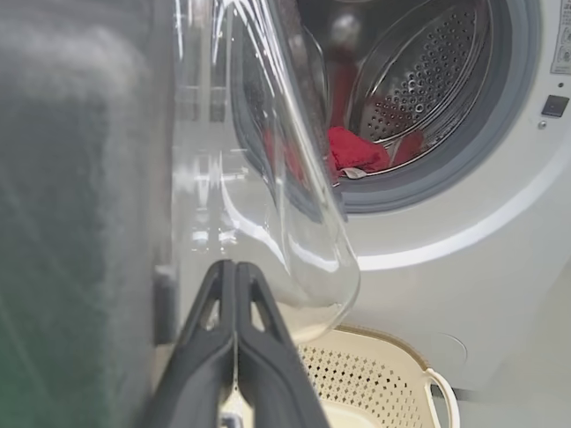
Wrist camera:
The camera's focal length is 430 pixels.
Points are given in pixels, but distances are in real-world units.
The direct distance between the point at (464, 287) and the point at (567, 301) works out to 65.9 centimeters.
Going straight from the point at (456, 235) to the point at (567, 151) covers 14.0 centimeters.
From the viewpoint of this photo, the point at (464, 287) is 55.7 centimeters away.
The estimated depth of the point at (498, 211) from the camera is 51.3 centimeters.
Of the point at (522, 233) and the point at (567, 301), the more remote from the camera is the point at (567, 301).
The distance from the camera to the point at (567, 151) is 46.9 centimeters.
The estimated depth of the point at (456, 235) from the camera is 53.2 centimeters.
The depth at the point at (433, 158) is 52.3 centimeters.
